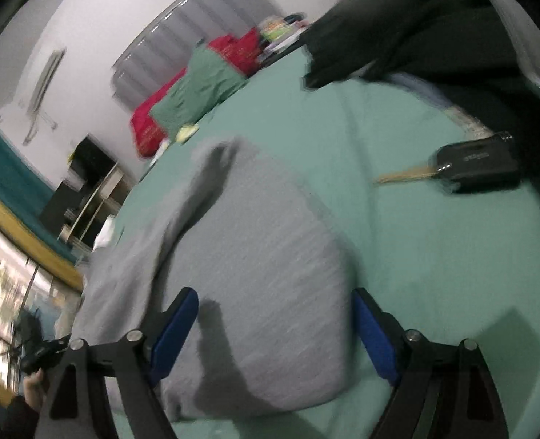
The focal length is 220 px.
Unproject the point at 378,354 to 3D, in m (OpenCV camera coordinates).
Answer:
(0.045, 0.055, 0.073)

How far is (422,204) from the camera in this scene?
142 millimetres

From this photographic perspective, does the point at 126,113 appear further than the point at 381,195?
Yes

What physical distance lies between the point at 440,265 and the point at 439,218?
1.39 inches

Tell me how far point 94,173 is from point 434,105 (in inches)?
96.54

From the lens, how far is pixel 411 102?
0.676 feet

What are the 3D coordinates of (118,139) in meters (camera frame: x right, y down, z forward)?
(-1.512, -0.821, 1.786)

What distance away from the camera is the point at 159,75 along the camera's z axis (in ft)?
4.694

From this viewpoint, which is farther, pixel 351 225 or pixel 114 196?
pixel 114 196

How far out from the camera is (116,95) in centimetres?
146.7

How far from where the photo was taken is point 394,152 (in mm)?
186

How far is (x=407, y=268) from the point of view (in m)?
0.127

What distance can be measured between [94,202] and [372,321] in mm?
2282

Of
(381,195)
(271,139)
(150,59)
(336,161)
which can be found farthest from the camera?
(150,59)

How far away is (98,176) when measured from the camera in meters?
1.713

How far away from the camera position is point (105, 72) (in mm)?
1311

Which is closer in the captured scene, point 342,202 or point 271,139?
point 342,202

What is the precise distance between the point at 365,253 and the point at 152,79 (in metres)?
2.057

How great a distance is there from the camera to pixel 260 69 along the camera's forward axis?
42.10 inches

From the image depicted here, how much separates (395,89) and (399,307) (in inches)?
11.14

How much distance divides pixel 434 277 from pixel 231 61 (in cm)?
130.1

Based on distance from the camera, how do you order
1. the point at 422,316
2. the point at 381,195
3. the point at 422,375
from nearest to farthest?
the point at 422,375, the point at 422,316, the point at 381,195

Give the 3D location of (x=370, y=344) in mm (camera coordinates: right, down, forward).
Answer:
(45, 55, 83)
